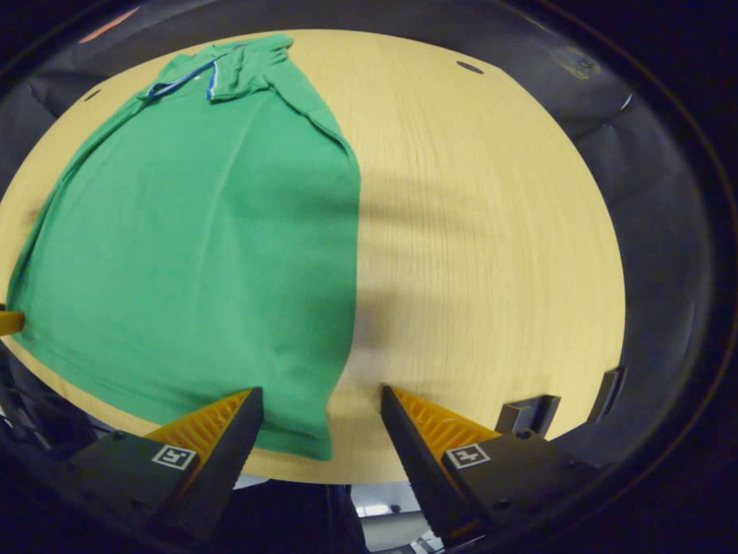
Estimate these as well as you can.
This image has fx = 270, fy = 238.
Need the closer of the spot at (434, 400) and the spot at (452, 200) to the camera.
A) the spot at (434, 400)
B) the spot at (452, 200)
A) the spot at (434, 400)
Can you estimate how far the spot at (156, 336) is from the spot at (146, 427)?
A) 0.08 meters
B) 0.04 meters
A) 0.08 meters
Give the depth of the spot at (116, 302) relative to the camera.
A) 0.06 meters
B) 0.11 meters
B) 0.11 meters
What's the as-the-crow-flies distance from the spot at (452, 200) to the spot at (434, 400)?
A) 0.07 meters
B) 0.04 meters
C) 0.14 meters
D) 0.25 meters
C) 0.14 meters
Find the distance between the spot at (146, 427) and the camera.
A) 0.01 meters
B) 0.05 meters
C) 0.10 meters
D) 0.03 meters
C) 0.10 meters
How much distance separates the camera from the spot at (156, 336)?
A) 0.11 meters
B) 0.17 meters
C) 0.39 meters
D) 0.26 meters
A) 0.11 meters
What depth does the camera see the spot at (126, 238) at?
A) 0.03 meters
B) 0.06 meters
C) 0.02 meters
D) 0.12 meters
D) 0.12 meters
